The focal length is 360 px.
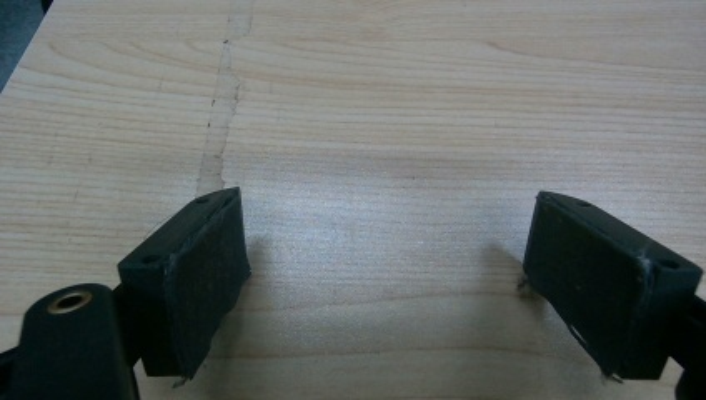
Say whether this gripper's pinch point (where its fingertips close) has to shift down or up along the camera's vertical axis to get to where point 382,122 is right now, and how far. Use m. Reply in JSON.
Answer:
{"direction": "up", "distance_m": 0.036}

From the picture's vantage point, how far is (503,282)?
0.356 ft

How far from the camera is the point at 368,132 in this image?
0.434 ft

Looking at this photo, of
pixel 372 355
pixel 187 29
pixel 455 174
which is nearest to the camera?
pixel 372 355

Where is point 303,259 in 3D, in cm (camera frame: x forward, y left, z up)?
(11.2, 1.5, -1.8)

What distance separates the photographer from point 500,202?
0.395ft

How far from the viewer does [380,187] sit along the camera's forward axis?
0.123 metres

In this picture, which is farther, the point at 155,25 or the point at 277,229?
the point at 155,25

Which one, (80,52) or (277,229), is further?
(80,52)

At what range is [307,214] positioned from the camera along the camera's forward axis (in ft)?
0.388

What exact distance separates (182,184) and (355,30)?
0.096 metres

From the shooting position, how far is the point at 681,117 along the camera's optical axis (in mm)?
136

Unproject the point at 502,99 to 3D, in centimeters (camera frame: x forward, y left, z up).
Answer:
(14.0, -5.8, 3.9)

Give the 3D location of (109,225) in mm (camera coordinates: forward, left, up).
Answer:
(116, 79, -8)

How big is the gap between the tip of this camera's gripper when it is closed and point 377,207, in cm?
0.8

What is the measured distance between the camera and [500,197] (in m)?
0.121

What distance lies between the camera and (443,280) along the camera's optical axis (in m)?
0.109

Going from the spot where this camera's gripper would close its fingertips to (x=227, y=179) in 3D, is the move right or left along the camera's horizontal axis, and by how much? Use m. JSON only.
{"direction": "left", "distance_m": 0.053}

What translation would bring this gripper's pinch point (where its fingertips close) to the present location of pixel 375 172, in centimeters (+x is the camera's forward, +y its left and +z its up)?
(1.1, 0.2, 1.7)

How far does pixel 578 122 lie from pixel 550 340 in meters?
0.082

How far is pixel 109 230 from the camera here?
0.115m

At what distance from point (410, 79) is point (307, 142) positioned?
50 millimetres

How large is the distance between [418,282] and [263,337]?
47mm

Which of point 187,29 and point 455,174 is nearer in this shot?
point 455,174

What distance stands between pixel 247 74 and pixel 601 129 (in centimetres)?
13.8

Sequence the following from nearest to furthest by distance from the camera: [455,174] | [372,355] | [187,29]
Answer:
[372,355] < [455,174] < [187,29]

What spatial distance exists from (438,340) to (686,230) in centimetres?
9.0
